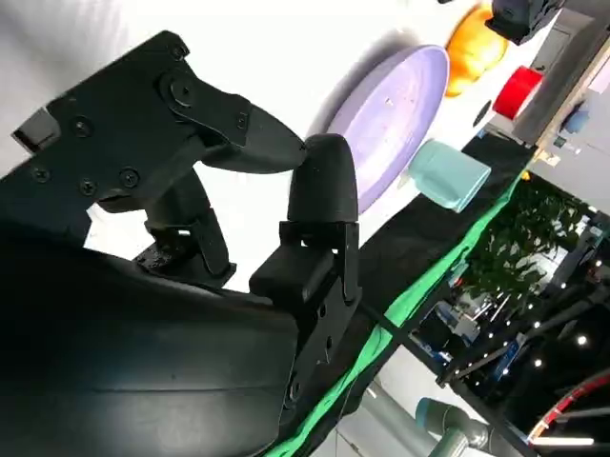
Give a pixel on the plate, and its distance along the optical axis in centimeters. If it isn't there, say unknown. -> 392,113, 38 centimeters
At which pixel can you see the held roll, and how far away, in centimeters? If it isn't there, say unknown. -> unknown
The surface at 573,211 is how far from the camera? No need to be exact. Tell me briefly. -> I'd say 369 centimeters.
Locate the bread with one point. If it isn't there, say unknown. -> unknown
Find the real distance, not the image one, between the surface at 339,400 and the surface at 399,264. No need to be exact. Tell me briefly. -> approx 47 centimeters
